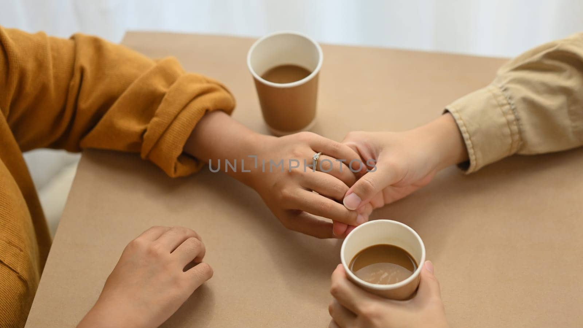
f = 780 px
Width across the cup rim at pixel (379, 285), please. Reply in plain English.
Looks like 2.9 inches.
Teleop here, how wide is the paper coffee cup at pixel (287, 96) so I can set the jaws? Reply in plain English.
Somewhere near 2.7 inches.
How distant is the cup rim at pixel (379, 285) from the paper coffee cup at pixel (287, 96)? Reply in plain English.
I'd say 10.0 inches.
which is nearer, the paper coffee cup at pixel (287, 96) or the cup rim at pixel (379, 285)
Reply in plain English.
The cup rim sits closer.
